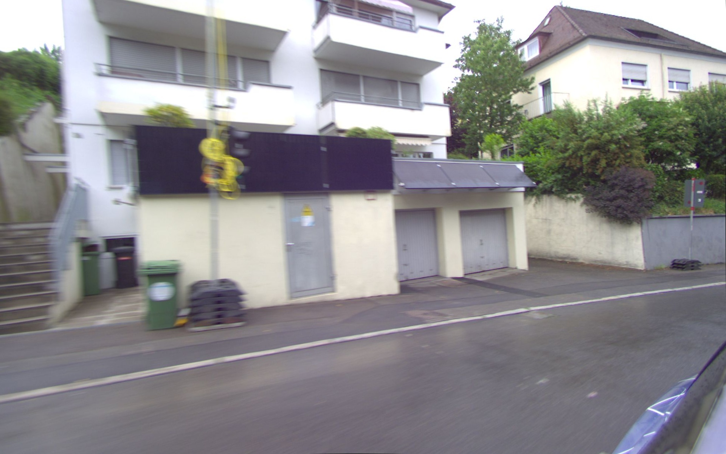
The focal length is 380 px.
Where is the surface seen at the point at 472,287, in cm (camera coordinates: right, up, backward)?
(297, -162, -974)

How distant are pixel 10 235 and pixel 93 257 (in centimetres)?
158

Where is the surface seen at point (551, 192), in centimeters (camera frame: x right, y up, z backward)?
(805, 120, -1565)

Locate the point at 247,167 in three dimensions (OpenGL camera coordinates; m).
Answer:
(-2.11, 1.01, -7.13)

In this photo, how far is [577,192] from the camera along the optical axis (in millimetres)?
14748

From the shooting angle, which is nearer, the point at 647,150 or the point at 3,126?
the point at 3,126

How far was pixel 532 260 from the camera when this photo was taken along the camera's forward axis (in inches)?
600

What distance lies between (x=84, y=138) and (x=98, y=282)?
3.75 meters

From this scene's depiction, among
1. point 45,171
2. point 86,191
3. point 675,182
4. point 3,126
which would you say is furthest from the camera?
point 45,171

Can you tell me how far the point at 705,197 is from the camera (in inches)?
569

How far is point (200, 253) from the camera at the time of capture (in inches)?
269

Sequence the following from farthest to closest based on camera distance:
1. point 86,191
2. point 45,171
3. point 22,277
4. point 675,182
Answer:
point 45,171, point 675,182, point 86,191, point 22,277

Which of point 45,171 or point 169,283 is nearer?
point 169,283

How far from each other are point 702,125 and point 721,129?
591mm

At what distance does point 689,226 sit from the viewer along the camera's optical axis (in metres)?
13.3

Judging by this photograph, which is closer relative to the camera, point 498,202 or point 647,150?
point 498,202

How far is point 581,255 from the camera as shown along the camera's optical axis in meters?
14.6

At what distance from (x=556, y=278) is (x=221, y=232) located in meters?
9.11

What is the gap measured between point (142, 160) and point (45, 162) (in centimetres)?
1378

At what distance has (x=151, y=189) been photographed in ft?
20.9

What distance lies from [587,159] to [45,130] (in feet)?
73.4

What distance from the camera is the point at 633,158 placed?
43.6 feet

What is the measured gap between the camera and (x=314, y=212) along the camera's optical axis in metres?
7.94
